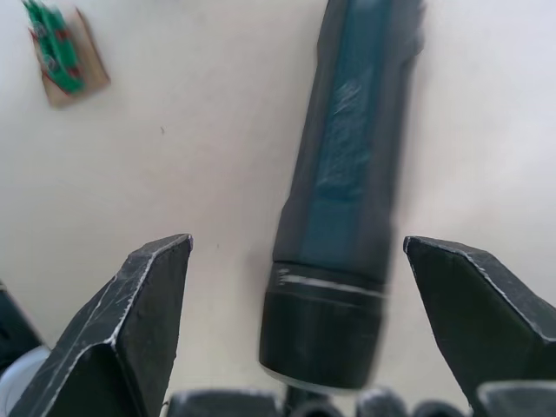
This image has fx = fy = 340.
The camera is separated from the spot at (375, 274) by 3.7 inches.
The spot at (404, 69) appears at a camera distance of 4.8 inches.
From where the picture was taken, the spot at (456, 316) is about 3.1 inches away.
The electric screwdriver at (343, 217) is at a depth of 3.8 inches.
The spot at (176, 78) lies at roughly 6.3 inches from the camera.
